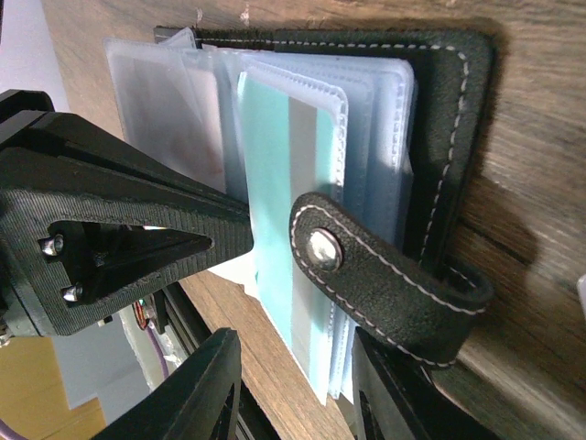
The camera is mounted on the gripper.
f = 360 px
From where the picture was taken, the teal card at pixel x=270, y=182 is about 0.102 metres away.
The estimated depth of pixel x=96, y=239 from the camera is 0.140 metres.
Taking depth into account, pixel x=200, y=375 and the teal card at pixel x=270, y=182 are 0.054 metres apart.
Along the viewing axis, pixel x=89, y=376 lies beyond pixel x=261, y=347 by 3.170 metres.
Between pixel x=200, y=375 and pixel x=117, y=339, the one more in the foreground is pixel x=200, y=375.
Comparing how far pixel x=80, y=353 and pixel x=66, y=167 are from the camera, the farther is pixel x=80, y=353.
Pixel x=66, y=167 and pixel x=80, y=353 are 4.136 metres apart.
